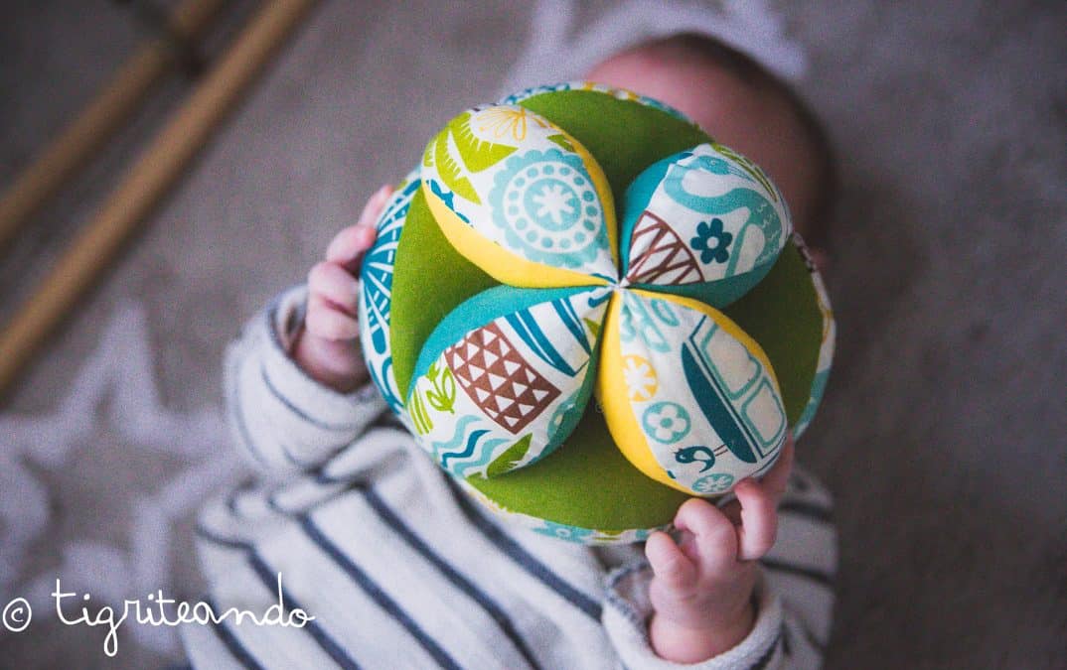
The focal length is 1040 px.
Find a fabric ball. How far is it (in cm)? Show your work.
Pixel: (592, 311)
Endpoints: (393, 196), (801, 429)
Span in pixels = √((801 − 393)² + (429 − 196)²) = 470 px
True span ≈ 12.8 cm
Distance = focal length × true span ÷ span in pixels = 1040 × 12.8 ÷ 470 = 28.3 cm
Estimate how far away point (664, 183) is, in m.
0.28
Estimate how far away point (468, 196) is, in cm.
28.6
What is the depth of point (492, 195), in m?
0.28
